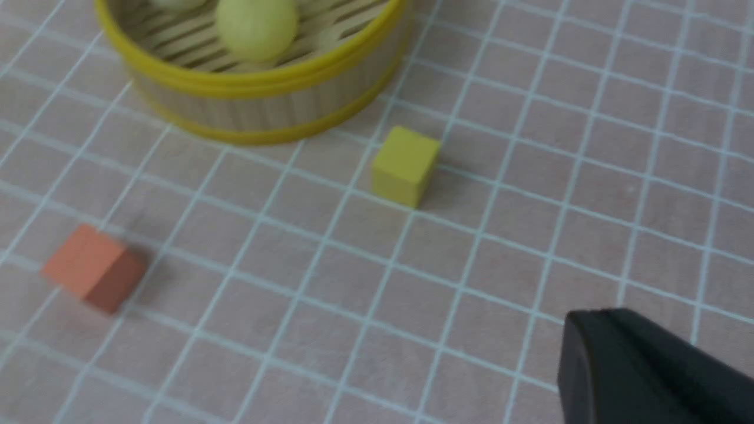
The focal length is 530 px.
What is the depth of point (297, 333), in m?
0.334
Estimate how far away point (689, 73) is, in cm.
38.8
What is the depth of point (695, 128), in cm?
36.8
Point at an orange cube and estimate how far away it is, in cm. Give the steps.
Pixel: (92, 265)
Edge pixels: (77, 295), (113, 240)
Size in pixels = sqrt((113 - 77)**2 + (295 - 240)**2) = 66 px
Physical size ~ 3.9 cm
Distance from the camera = focal length * physical size / size in pixels = 530 * 3.9 / 66 = 31.3 cm
